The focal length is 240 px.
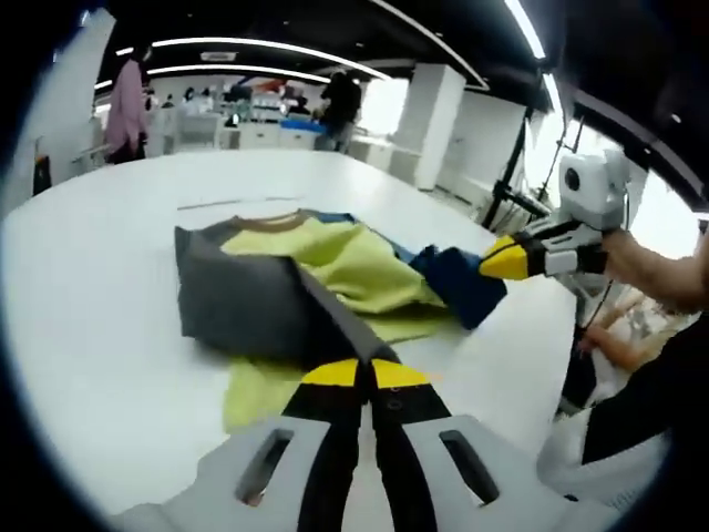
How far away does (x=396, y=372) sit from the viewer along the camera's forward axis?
0.316 ft

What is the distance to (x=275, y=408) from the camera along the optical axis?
0.430 feet

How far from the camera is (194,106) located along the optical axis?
3.46 metres

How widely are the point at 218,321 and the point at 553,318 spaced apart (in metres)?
0.49

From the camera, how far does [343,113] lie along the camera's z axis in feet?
6.75

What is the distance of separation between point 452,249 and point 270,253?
0.21 meters

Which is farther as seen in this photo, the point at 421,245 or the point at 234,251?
the point at 421,245

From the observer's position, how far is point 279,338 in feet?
0.53

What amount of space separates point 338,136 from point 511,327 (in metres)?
2.39

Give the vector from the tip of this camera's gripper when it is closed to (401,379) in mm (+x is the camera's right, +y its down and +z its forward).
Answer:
(18, 0, -35)

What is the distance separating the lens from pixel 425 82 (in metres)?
3.44

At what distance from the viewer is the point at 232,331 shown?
0.503 ft

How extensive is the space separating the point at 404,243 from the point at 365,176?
0.46 meters

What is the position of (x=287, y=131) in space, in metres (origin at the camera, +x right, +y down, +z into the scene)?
(-0.775, -1.301, 2.027)

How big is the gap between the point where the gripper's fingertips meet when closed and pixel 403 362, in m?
0.09

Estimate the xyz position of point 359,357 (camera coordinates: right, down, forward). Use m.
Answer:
(-0.003, 0.052, 0.118)

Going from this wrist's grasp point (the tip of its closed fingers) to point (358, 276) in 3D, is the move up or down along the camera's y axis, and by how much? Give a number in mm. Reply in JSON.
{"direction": "up", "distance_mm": 35}

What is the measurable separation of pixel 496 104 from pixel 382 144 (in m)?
3.11

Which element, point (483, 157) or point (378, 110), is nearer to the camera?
point (483, 157)

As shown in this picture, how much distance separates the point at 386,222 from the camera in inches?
18.23

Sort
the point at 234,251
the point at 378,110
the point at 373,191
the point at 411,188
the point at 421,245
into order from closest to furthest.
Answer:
the point at 234,251 → the point at 421,245 → the point at 373,191 → the point at 411,188 → the point at 378,110

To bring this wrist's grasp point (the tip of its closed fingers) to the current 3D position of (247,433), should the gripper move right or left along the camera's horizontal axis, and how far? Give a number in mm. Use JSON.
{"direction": "left", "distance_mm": 30}

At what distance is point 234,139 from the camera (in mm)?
1764

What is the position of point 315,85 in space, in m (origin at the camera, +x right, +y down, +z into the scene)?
(-1.305, -4.623, 4.881)

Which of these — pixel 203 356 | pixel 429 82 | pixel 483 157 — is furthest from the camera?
pixel 483 157

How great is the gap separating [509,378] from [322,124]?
2555mm

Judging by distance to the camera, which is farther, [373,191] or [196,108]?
[196,108]
